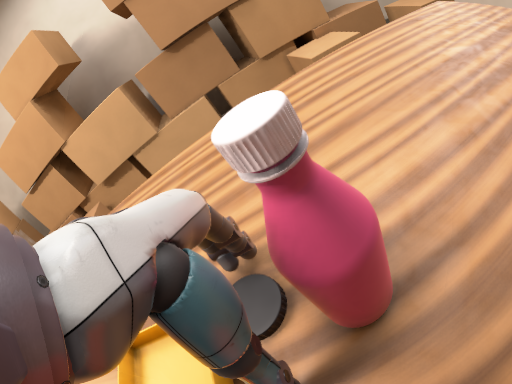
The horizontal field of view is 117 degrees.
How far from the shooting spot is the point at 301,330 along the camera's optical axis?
0.18m

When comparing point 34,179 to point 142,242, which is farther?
point 34,179

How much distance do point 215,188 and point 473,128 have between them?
0.38 meters

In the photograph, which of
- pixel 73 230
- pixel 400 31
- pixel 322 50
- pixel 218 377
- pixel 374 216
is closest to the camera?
pixel 73 230

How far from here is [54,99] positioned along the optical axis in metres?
1.53

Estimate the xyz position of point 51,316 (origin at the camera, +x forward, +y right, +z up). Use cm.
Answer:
(4.3, -5.2, -3.2)

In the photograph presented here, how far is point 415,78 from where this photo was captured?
1.062 feet

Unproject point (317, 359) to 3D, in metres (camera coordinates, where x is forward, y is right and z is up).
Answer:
(0.161, 0.048, -0.130)

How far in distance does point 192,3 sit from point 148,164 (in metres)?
1.22

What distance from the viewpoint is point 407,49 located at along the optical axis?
39.9cm

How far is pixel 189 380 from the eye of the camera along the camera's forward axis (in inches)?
7.55

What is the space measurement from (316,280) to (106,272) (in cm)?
8.4

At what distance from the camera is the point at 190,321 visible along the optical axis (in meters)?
0.09

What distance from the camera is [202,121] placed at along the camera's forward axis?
69.43 inches

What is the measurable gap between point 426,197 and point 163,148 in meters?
1.83

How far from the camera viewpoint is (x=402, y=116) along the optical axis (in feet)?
0.94

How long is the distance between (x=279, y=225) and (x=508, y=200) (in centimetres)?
22.0

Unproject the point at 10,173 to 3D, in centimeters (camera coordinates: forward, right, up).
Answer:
(139.3, -207.5, 15.6)

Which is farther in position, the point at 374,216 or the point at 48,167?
the point at 48,167

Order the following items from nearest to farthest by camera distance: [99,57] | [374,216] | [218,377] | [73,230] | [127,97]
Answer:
[73,230], [374,216], [218,377], [127,97], [99,57]

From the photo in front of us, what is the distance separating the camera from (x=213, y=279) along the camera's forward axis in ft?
0.32

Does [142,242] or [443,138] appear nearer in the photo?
[142,242]

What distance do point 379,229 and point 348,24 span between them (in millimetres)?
2092
